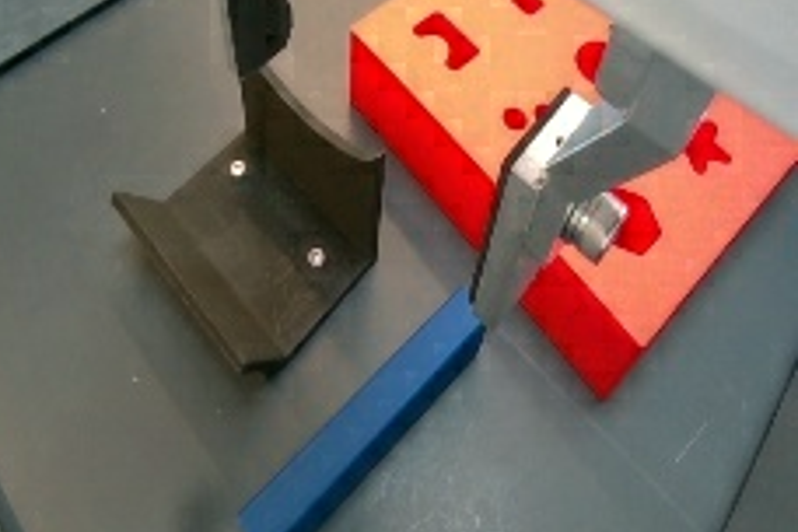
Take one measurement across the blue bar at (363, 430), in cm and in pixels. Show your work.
Physical span ≈ 3.1 cm
Opposite edges: (343, 411), (386, 452)
Span in the image = √((386 − 343)² + (452 − 411)²) = 59 px
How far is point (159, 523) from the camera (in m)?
0.277
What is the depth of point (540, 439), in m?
0.297
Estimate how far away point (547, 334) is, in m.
0.322
